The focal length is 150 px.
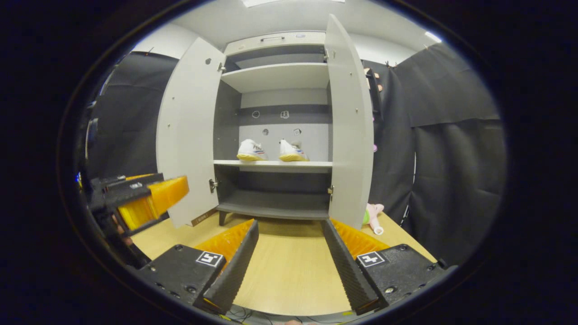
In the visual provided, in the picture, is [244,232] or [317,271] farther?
[317,271]

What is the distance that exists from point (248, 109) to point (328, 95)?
1.484 ft

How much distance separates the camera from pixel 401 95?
0.774m

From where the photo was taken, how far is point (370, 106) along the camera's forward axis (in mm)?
198

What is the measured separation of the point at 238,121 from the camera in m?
0.748

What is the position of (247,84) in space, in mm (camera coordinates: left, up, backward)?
(216, 478, -611)

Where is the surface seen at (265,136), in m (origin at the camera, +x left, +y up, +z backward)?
(0.130, 0.185, -0.764)

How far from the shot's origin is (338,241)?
0.322 feet

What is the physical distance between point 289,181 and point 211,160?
40.8cm

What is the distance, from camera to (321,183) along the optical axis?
72.8 centimetres

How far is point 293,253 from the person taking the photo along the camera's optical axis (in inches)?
16.05

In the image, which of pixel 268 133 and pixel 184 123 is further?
pixel 268 133

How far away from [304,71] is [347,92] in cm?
34.9

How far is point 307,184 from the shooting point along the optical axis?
740mm

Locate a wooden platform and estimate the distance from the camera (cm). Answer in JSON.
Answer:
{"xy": [289, 266], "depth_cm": 34.0}

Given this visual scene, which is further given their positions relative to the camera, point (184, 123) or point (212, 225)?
point (212, 225)

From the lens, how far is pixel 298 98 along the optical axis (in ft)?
2.319

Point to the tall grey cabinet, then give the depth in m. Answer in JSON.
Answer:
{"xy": [275, 76], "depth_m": 0.549}

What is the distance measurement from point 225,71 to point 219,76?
4.8cm
